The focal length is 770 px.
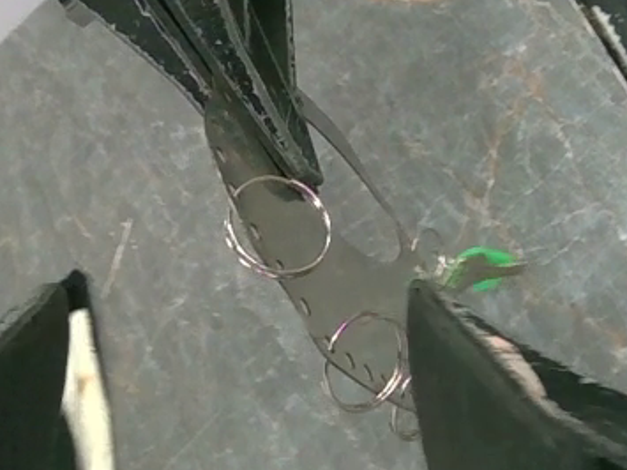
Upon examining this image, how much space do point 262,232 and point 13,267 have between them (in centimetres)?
58.8

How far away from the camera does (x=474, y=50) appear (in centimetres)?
47.9

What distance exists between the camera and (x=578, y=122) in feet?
1.41

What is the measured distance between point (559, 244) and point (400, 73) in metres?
0.16

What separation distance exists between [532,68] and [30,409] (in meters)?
0.40

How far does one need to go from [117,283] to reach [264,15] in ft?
1.44

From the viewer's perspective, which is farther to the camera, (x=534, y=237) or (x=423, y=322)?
(x=534, y=237)

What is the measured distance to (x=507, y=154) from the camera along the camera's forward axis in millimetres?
447

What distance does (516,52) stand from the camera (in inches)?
18.18

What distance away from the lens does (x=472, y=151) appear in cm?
46.1

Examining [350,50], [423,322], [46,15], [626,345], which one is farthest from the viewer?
[46,15]

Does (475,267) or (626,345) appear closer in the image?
(626,345)

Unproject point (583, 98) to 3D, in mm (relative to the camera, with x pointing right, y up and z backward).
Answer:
(147, 75, -430)

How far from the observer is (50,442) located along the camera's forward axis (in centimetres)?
13.4

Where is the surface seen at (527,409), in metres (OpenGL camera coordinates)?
(0.024, -0.020, -0.091)

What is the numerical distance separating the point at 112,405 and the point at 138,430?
37 millimetres

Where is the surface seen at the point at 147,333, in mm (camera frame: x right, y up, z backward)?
(-127, -74, -576)

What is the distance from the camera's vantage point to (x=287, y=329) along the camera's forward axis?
0.50 m

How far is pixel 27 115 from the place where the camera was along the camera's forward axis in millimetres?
774

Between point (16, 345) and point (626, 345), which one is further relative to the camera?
point (626, 345)

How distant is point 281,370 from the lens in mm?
494

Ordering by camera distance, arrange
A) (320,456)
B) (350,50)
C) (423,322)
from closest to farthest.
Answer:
(423,322) < (320,456) < (350,50)
